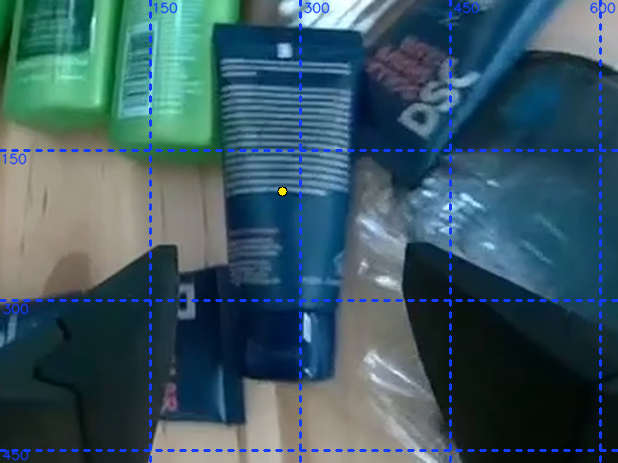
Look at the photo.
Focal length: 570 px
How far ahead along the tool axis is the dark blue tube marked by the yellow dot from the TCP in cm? 4.3 cm
